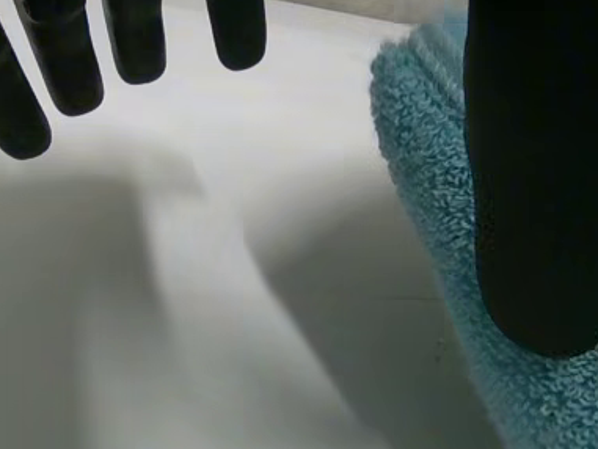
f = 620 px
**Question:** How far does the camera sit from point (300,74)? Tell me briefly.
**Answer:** About 0.485 metres.

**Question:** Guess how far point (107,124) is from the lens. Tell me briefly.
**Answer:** The depth is 0.331 metres.

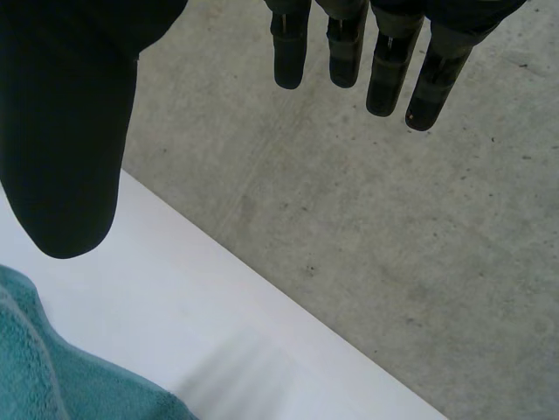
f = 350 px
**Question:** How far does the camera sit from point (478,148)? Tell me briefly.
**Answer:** About 0.577 metres.

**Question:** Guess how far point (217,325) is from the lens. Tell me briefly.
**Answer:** The depth is 0.524 metres.

